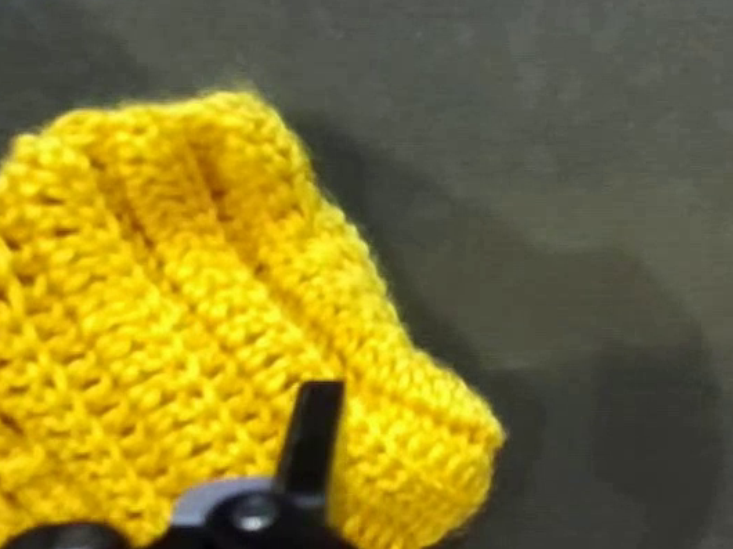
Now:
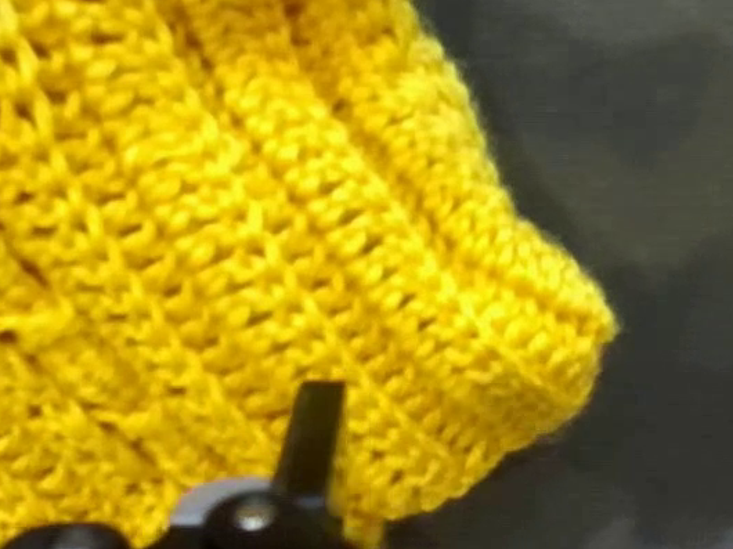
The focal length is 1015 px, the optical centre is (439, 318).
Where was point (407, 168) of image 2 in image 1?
[318, 315]
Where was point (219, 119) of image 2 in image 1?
[160, 288]
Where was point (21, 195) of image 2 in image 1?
[0, 362]
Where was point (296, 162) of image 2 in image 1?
[225, 318]
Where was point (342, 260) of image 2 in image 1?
[267, 396]
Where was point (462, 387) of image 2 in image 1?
[375, 495]
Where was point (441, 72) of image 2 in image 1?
[343, 234]
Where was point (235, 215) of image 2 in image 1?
[176, 365]
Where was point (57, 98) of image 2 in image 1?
[27, 281]
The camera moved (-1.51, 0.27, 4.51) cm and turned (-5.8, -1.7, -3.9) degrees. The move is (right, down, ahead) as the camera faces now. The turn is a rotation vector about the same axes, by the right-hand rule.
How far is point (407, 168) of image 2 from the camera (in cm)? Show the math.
Match in image 1: (318, 315)
Lens distortion: small
Corrected for the turn = (318, 315) rotated by (5.8, 1.7, 3.9) degrees = (352, 205)
Disparity in x = 352 - 407 = -55 px
Pixels from centre = 352 - 439 = -87 px
Depth = (focal length * move right - pixels from centre * move ahead) / disparity = (1015 * (-1.51) - (-87) * 4.51) / (-55) = (-1532.65 - (-392.37)) / (-55) = -1140.28 / (-55) = 20.7 cm
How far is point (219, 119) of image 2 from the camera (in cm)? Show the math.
Match in image 1: (160, 288)
Lens distortion: small
Corrected for the turn = (160, 288) rotated by (5.8, 1.7, 3.9) degrees = (196, 167)
Disparity in y = 167 - 119 = 48 px
Pixels from centre = 167 - 318 = -151 px
Depth = (focal length * move down - pixels from centre * move ahead) / disparity = (1015 * 0.27 - (-151) * 4.51) / 48 = (274.05 - (-681.01)) / 48 = 955.06 / 48 = 19.9 cm
